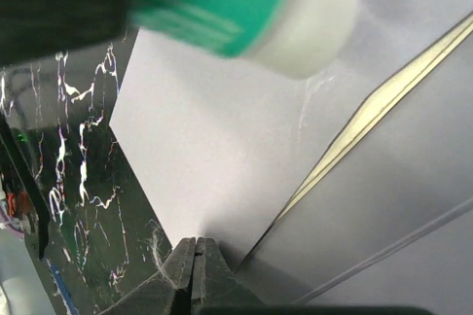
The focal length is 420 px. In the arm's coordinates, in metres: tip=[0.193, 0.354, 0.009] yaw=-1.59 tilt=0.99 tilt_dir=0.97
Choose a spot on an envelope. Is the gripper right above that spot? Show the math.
Envelope: at (225, 144)
Where the gripper would land: (208, 242)
Error right in the image: about 0.010 m
Error up in the image: about 0.039 m
Image right, in the arm's axes = (cos(yaw), sin(yaw)) = (cos(-1.59), sin(-1.59)) = (-0.019, -1.000)
Image up, in the arm's axes = (-sin(yaw), cos(yaw)) = (1.000, -0.019)
Move = error right * image right + error up * image up = 0.010 * (-0.019, -1.000) + 0.039 * (1.000, -0.019) = (0.039, -0.011) m
Goal = tip + move = (0.193, 0.354) + (0.039, -0.011) = (0.232, 0.343) m
Distance to move = sqrt(0.039^2 + (-0.011)^2) = 0.041 m
Lined up (within 0.02 m)? 0.041 >= 0.02, so no
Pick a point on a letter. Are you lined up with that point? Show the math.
Letter: at (400, 85)
Where the gripper would land: (208, 242)
Error right in the image: about 0.064 m
Error up in the image: about 0.062 m
Image right, in the arm's axes = (cos(yaw), sin(yaw)) = (cos(-1.59), sin(-1.59)) = (-0.019, -1.000)
Image up, in the arm's axes = (-sin(yaw), cos(yaw)) = (1.000, -0.019)
Move = error right * image right + error up * image up = 0.064 * (-0.019, -1.000) + 0.062 * (1.000, -0.019) = (0.061, -0.065) m
Goal = tip + move = (0.193, 0.354) + (0.061, -0.065) = (0.254, 0.289) m
Distance to move = sqrt(0.061^2 + (-0.065)^2) = 0.089 m
Lined up (within 0.02 m)? 0.089 >= 0.02, so no
